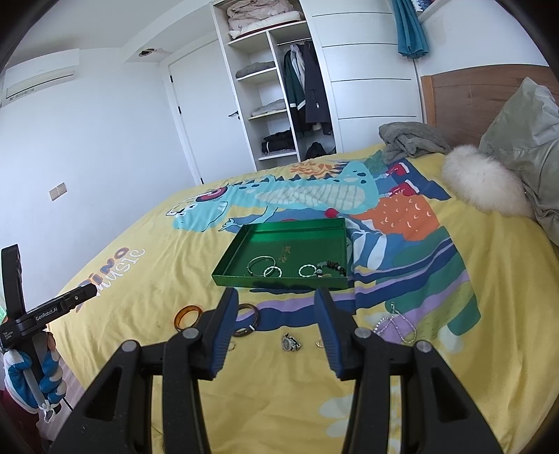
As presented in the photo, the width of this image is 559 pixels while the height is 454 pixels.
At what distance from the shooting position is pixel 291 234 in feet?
1.97

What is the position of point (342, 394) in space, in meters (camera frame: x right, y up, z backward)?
(0.091, -0.219, -0.225)

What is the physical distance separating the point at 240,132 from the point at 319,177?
164.5 cm

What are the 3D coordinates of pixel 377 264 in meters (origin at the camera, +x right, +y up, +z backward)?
(0.214, -0.061, -0.415)

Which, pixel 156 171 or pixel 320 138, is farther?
pixel 156 171

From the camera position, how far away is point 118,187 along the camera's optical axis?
1614mm

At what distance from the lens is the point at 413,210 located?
47.1 cm

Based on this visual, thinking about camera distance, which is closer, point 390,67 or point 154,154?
point 390,67

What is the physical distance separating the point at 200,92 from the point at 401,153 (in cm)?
231.1

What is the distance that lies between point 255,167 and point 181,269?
54.38 inches

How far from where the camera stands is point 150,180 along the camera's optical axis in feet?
6.54

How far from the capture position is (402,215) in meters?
0.49

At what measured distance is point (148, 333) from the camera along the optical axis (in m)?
0.39

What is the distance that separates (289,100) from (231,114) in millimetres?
898

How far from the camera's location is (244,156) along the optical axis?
2.35 metres

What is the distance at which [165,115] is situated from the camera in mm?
2091

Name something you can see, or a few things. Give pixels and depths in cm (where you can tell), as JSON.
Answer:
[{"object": "green tray", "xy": [237, 251], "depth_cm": 58.9}, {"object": "amber bangle", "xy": [186, 316]}, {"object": "bead chain", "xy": [394, 324]}, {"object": "dark bead bracelet", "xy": [332, 266]}, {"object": "pale green jacket", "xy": [527, 139]}, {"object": "brown bangle", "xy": [248, 320]}]

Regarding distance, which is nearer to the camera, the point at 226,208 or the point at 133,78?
the point at 226,208
